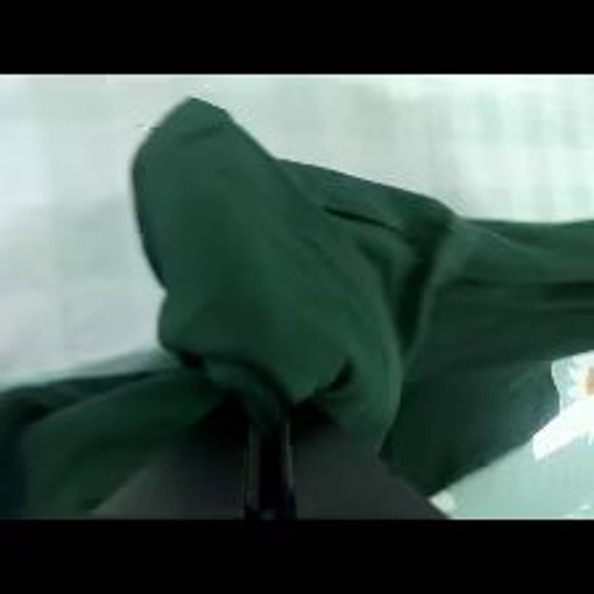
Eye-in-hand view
Find the distance between the surface at (483, 102) and the camera. Measure in inches. -> Roughly 23.1 inches from the viewpoint.
Estimate how far from the lens the surface at (555, 133) is. Measure in inches. -> Estimated at 26.6 inches.
Check which of the surface at (470, 131) and the surface at (136, 348) is farther from the camera. -> The surface at (470, 131) is further away.
What's the depth to the surface at (30, 226)? Measure in inches. -> Depth: 12.2 inches.
Camera-to-surface at (57, 184) range? Measure in inches. -> It's about 12.6 inches away.
distance the surface at (555, 133) and the surface at (470, 131)
Measure in inches. -> approx 6.5 inches
What depth would a depth sensor at the camera report for the surface at (123, 303)? Measure in inches. -> It's 13.3 inches away.
